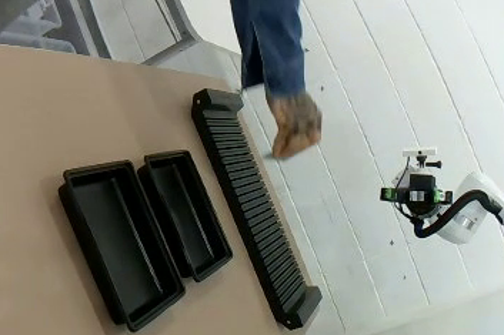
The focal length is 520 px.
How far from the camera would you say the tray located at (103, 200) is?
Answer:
62.1cm
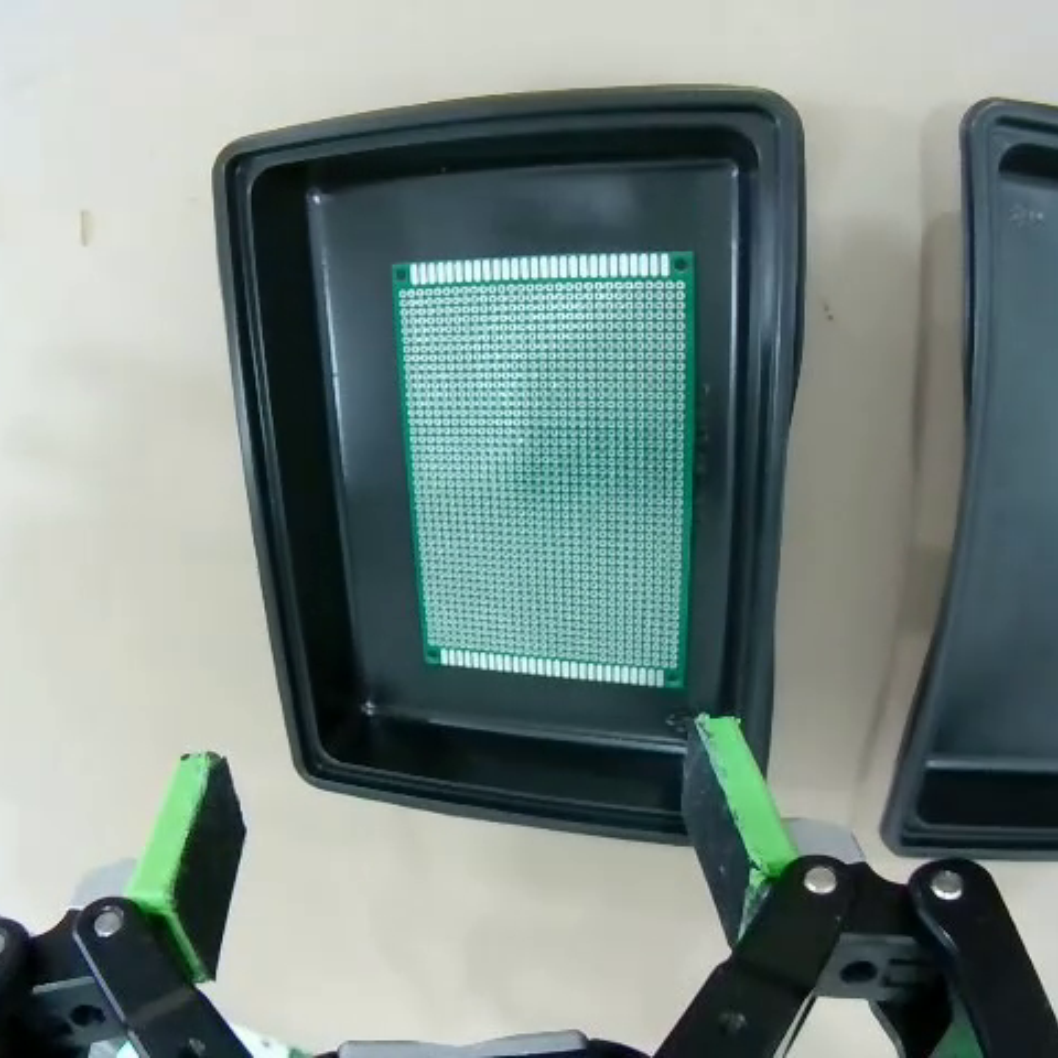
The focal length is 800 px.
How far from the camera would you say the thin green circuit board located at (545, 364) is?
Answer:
20.1cm
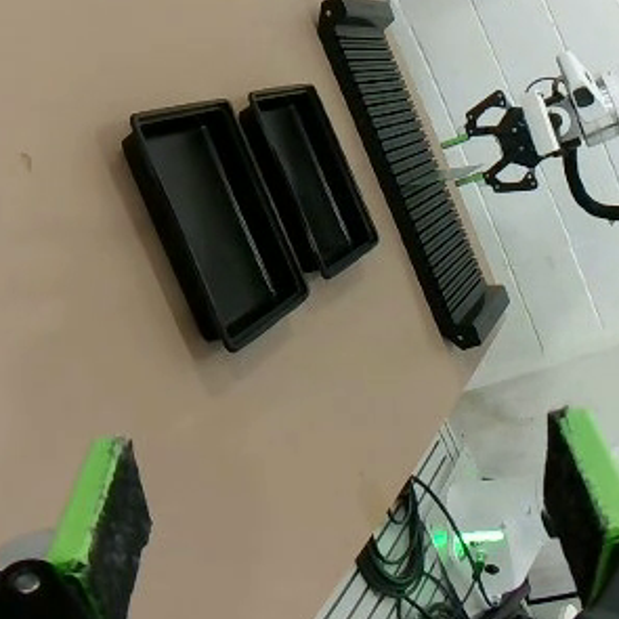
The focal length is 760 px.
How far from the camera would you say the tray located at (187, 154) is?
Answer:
62.1cm
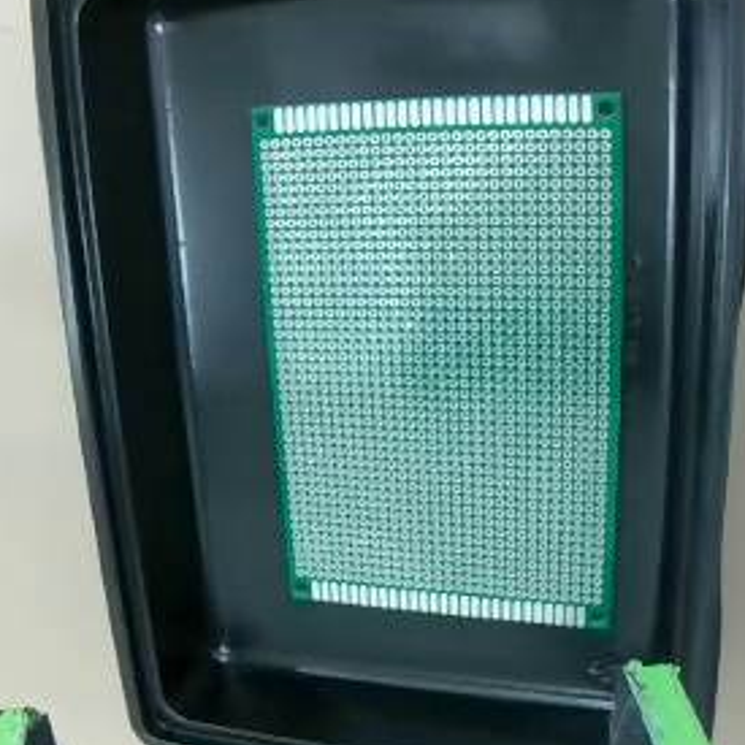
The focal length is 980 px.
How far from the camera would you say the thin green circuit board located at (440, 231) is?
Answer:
20.1cm
